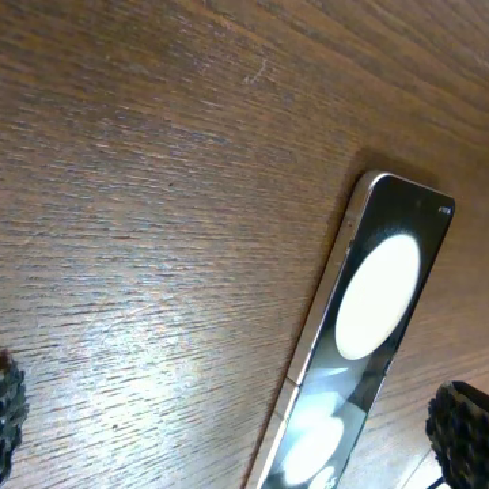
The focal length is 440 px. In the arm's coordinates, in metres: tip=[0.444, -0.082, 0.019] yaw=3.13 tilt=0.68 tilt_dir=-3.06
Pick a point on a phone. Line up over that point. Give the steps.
Phone: at (371, 338)
Where the gripper would land: (155, 333)
Gap right in the image ≈ 0.098 m
Gap up in the image ≈ -0.041 m
Image right, in the arm's axes = (cos(yaw), sin(yaw)) = (cos(3.13), sin(3.13)) = (-1.000, 0.012)
Image up, in the arm's axes = (-sin(yaw), cos(yaw)) = (-0.012, -1.000)
Move = gap right * image right + gap up * image up = 0.098 * (-1.000, 0.012) + (-0.041) * (-0.012, -1.000) = (-0.098, 0.042) m
Goal = tip + move = (0.444, -0.082) + (-0.098, 0.042) = (0.346, -0.040) m
Length of the move = sqrt((-0.098)^2 + 0.042^2) = 0.107 m
Lined up to begin with (within 0.02 m)? 0.107 >= 0.02, so no
